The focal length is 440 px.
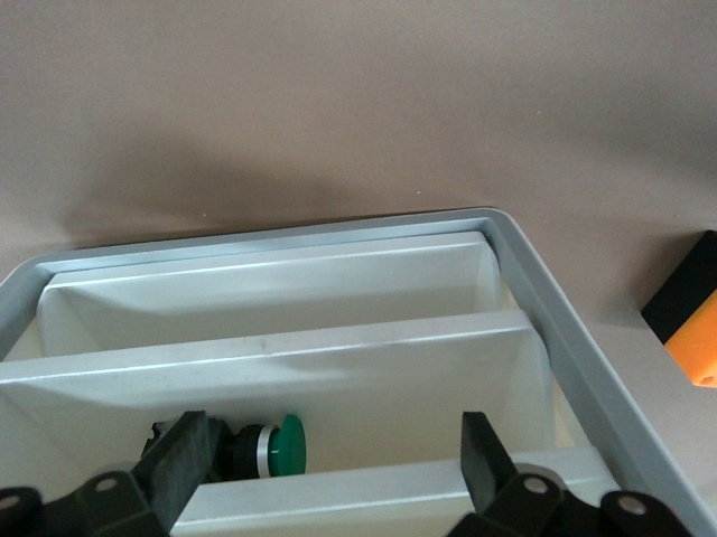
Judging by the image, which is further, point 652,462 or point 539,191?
point 539,191

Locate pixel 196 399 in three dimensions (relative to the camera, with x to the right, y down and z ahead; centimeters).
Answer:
(-8.1, 6.2, 21.2)

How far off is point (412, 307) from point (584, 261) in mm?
118

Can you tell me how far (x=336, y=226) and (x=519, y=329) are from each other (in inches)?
4.53

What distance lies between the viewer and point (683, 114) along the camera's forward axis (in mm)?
223

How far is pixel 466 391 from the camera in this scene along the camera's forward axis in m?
0.22

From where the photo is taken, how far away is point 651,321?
0.31 metres

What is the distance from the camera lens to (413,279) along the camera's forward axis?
0.26 metres

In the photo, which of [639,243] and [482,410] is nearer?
[482,410]

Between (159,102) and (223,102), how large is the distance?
0.03m

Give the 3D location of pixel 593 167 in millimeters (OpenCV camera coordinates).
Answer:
(129, -59, 240)

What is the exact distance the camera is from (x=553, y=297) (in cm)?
19.4

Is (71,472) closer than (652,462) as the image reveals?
No

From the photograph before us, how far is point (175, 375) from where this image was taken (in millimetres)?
197

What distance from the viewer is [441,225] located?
24.7 cm

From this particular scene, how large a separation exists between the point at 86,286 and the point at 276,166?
5.09 inches

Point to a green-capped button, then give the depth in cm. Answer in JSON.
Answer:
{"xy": [286, 444], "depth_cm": 21.4}

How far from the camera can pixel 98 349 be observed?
0.27m
